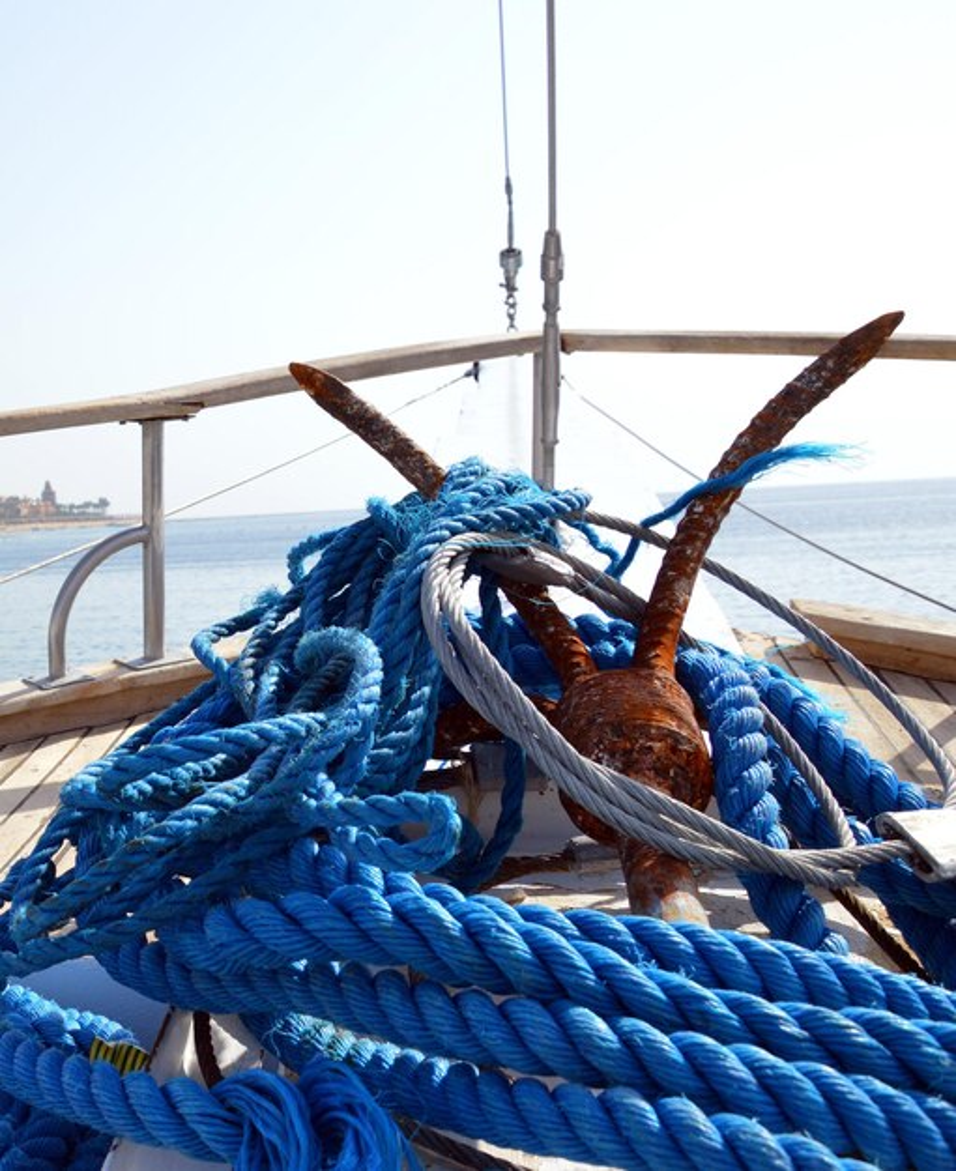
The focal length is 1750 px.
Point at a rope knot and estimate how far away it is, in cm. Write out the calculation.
Location: (311, 1123)
Endpoints: (212, 1091), (410, 1149)
Size in the image = √((410 − 212)² + (1149 − 1091)²) = 206 px
Physical size ≈ 19.6 cm
Distance = focal length × physical size ÷ size in the image = 1750 × 19.6 ÷ 206 = 166.5 cm
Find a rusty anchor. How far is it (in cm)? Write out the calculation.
Location: (650, 683)
Endpoints: (633, 908), (818, 358)
Size in the image = √((818 − 633)² + (908 − 358)²) = 580 px
Physical size ≈ 69.0 cm
Distance = focal length × physical size ÷ size in the image = 1750 × 69.0 ÷ 580 = 208.2 cm
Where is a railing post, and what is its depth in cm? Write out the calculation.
Location: (154, 543)
Endpoints: (152, 419), (154, 661)
Size in the image = √((154 − 152)² + (661 − 419)²) = 242 px
Physical size ≈ 53.1 cm
Distance = focal length × physical size ÷ size in the image = 1750 × 53.1 ÷ 242 = 384.0 cm
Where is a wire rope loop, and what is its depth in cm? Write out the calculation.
Location: (590, 775)
Endpoints: (421, 603), (844, 883)
Size in the image = √((844 − 421)² + (883 − 603)²) = 507 px
Physical size ≈ 53.5 cm
Distance = focal length × physical size ÷ size in the image = 1750 × 53.5 ÷ 507 = 184.7 cm
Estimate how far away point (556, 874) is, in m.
2.562
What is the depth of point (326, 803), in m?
1.807
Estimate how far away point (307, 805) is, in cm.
181.0
